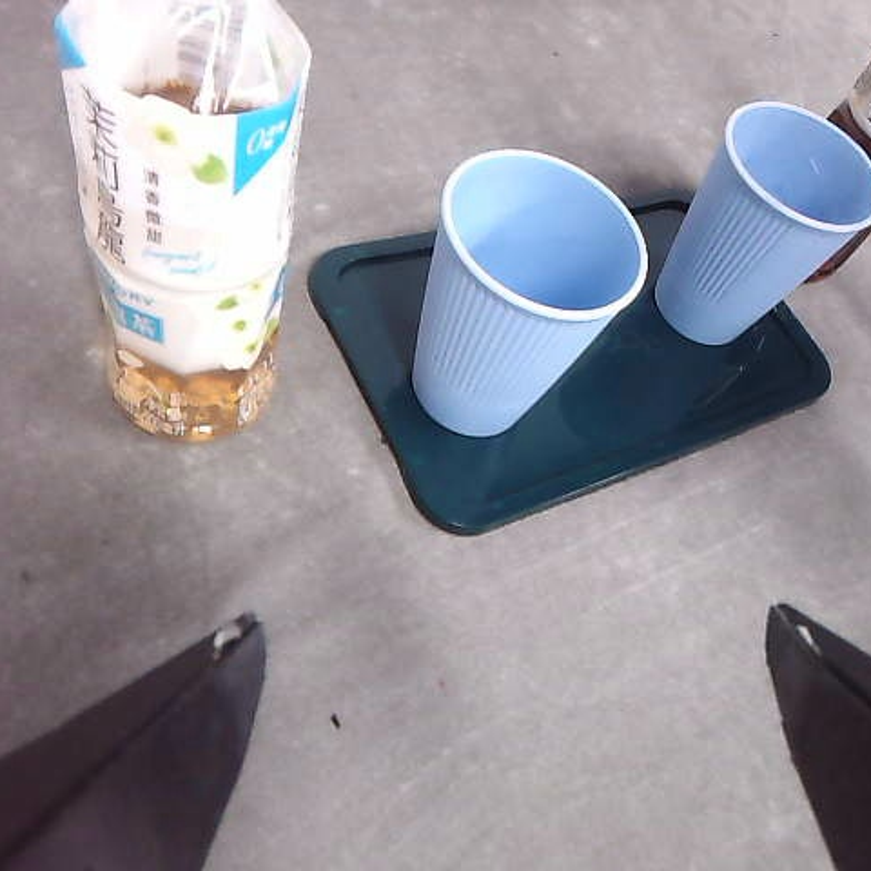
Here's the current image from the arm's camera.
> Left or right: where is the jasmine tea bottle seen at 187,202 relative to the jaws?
left
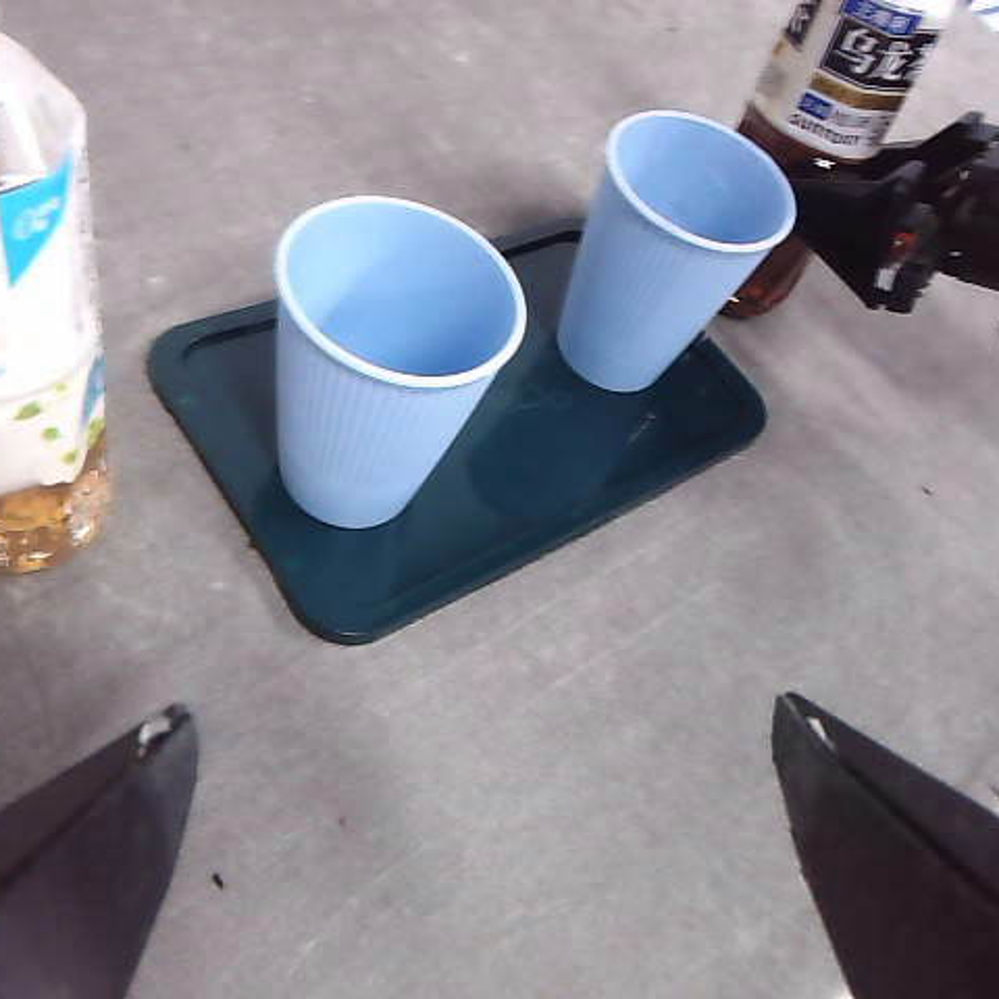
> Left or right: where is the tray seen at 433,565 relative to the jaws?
left
